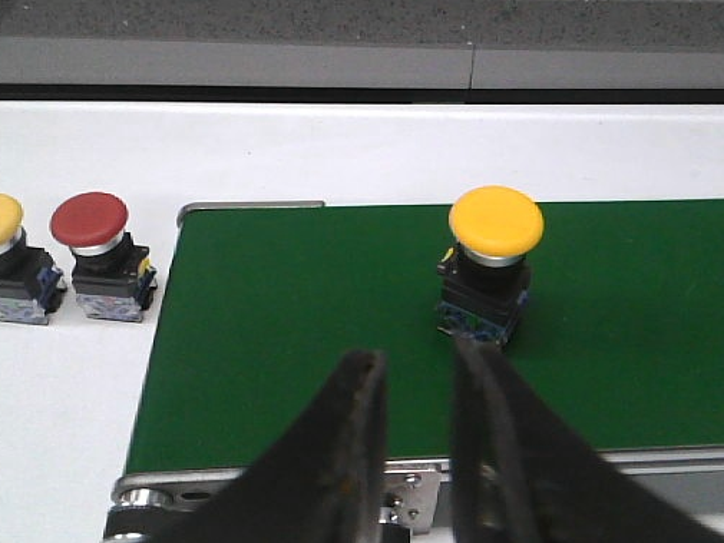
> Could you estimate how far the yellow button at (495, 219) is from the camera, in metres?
About 0.289 metres
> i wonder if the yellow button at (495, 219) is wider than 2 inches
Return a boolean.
False
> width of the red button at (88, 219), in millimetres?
About 37 millimetres
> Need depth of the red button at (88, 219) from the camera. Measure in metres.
About 0.372 metres
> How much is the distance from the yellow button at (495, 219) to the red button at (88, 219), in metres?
About 0.221 metres
